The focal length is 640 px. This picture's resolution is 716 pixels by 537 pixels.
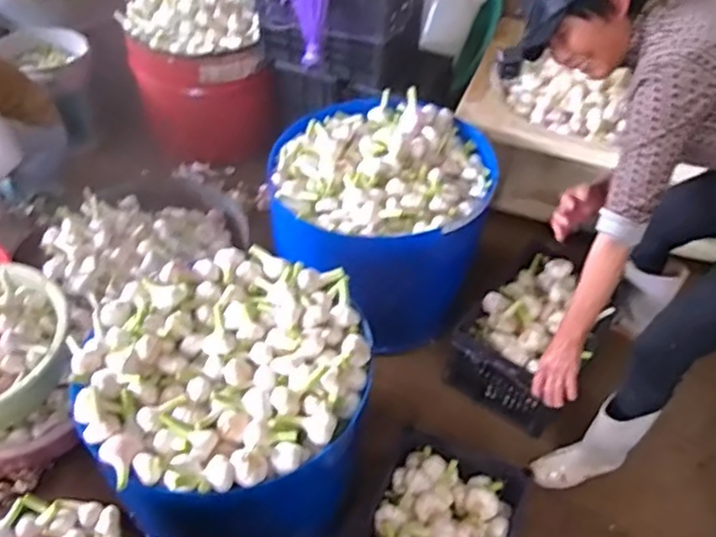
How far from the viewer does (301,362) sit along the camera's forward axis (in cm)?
119.9

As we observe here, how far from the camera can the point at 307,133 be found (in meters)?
1.75

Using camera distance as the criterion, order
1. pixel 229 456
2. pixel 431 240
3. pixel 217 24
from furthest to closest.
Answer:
1. pixel 217 24
2. pixel 431 240
3. pixel 229 456

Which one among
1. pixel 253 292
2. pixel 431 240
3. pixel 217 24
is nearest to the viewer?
pixel 253 292

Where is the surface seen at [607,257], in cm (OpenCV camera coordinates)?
(44.8, -1.7, 118.7)

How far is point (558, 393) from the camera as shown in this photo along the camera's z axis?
126.6 centimetres

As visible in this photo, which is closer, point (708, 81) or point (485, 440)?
point (708, 81)

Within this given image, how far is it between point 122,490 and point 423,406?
950 millimetres

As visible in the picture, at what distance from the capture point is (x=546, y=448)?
65.28 inches

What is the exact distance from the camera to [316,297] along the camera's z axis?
1.33 meters

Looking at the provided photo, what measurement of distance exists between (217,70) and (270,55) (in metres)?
0.20

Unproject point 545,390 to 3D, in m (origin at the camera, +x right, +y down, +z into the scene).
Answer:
(0.372, 0.246, 1.278)

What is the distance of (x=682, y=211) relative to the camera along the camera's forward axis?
164.4 centimetres

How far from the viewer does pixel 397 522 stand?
1.25 meters

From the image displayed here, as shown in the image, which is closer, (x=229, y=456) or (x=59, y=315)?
(x=229, y=456)

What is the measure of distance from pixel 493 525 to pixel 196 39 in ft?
5.63

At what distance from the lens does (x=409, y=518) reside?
1.28 metres

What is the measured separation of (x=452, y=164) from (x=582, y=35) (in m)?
0.60

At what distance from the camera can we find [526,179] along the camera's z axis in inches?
86.68

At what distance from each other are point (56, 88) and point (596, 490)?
2094mm

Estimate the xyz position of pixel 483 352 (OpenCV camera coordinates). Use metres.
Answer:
(0.320, 0.220, 1.647)

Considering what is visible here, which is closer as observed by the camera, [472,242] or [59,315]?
[59,315]

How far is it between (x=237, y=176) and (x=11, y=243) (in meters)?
0.77
